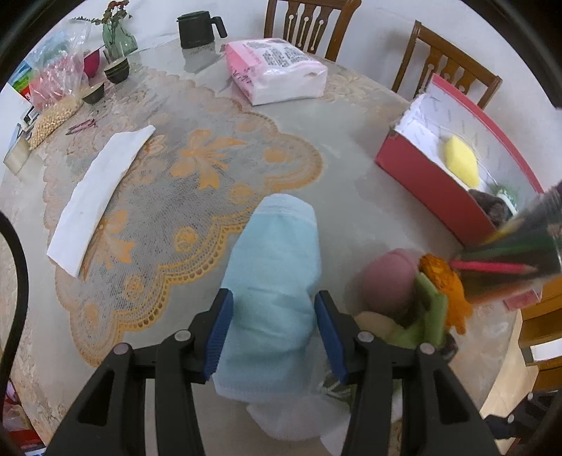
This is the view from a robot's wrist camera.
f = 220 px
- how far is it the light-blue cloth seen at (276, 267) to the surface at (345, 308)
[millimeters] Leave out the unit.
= 64
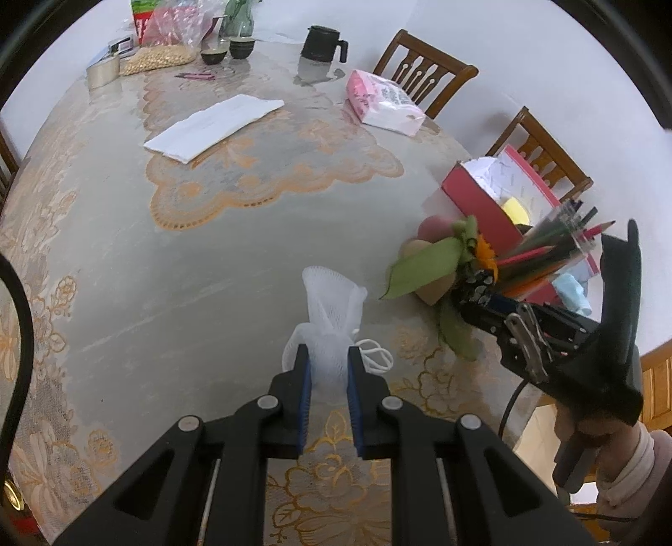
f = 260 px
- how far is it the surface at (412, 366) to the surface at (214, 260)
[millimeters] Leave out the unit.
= 169
